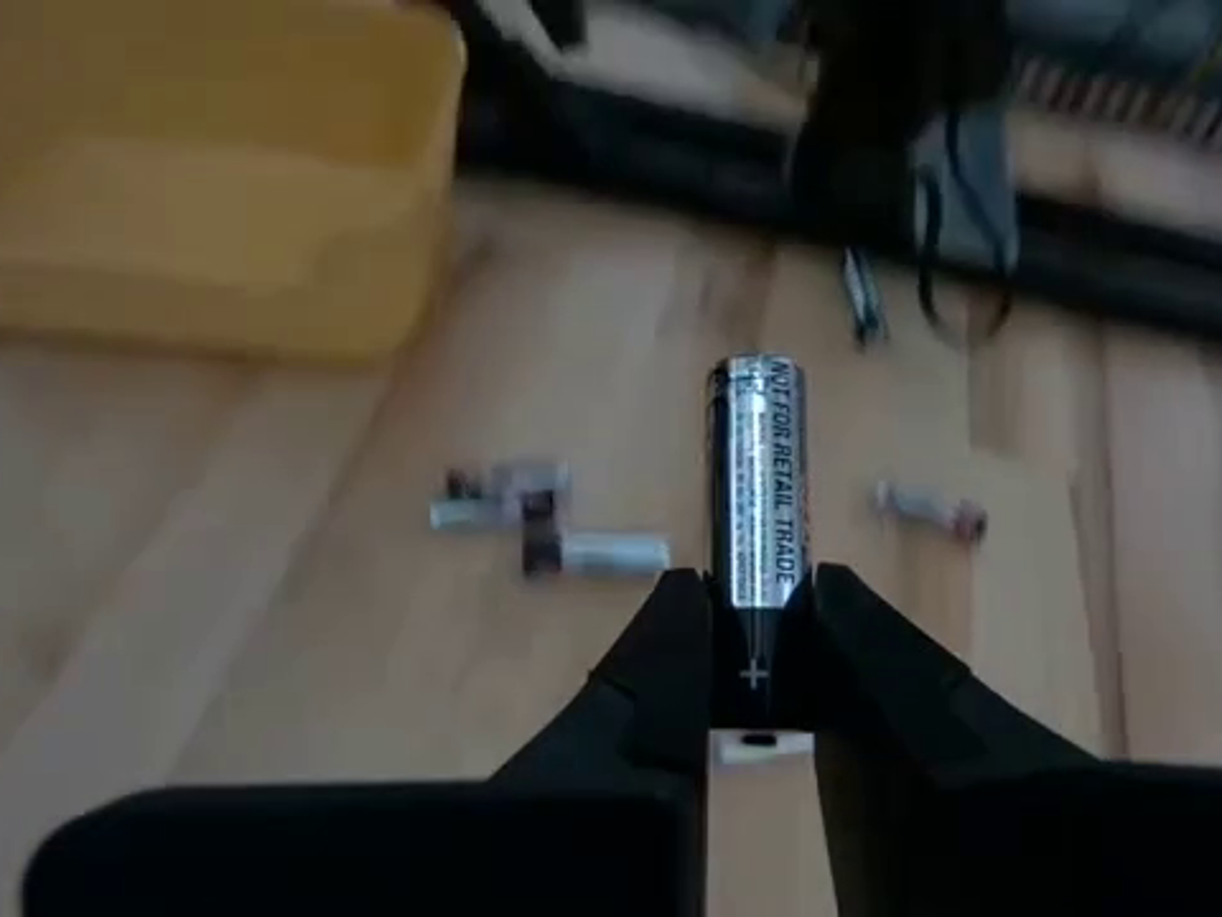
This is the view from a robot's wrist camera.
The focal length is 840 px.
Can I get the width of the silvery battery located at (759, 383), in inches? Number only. 0.5
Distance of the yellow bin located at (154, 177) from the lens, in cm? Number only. 36.8
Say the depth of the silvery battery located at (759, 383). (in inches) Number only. 4.4
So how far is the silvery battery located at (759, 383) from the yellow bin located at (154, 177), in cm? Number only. 37.0
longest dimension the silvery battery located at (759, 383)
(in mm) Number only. 44
